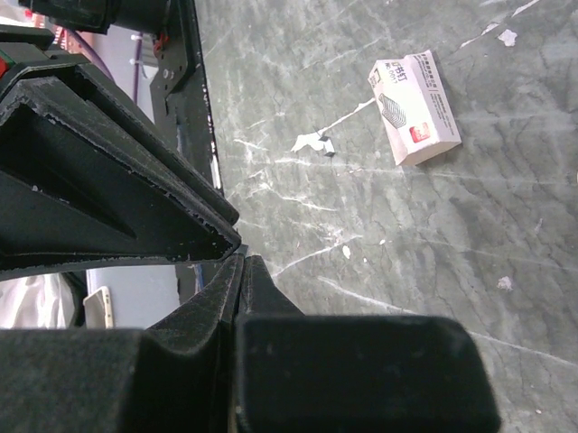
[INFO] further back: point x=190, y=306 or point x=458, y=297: point x=458, y=297
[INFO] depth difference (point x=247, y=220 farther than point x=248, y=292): 243 mm
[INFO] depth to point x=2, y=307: 955 mm
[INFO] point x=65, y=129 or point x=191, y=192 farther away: point x=191, y=192
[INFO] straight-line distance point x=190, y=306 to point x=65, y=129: 60 mm
